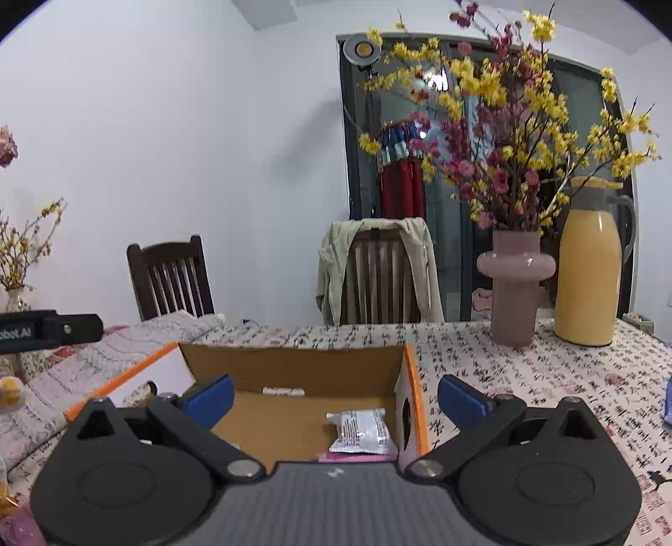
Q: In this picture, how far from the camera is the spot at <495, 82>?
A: 23.0 centimetres
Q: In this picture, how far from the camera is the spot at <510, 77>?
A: 36.6 centimetres
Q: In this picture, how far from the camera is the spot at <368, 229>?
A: 135.8 centimetres
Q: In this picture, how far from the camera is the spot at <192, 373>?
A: 42.3 centimetres
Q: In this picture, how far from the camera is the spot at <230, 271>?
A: 155.0 centimetres
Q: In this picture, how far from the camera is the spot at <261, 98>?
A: 166.8 centimetres
